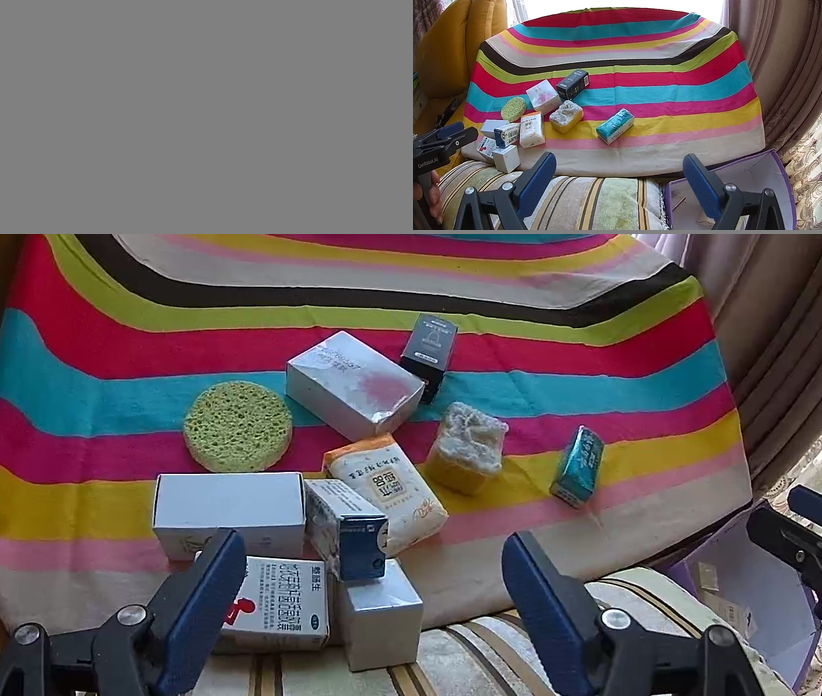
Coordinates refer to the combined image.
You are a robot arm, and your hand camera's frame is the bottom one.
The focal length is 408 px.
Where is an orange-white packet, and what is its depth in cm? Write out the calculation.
Position in the image: (386, 490)
Opposite edges: (353, 444), (421, 540)
Span in pixels = √((421 - 353)² + (540 - 444)²) = 118 px
Real span ≈ 7.5 cm
Distance from the camera = focal length · real span / span in pixels = 408 · 7.5 / 118 = 25.9 cm
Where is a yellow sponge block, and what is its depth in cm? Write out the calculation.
Position in the image: (466, 447)
Opposite edges: (435, 437), (502, 466)
Span in pixels = √((502 - 435)² + (466 - 437)²) = 73 px
Real span ≈ 5.2 cm
Distance from the camera = focal length · real span / span in pixels = 408 · 5.2 / 73 = 29.1 cm
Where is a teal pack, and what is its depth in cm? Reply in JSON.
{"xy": [578, 467], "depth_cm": 29.6}
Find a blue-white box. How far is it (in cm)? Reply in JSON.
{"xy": [347, 530], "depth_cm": 17.6}
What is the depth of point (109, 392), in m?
0.284
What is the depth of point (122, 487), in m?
0.234
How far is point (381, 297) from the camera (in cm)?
46.5
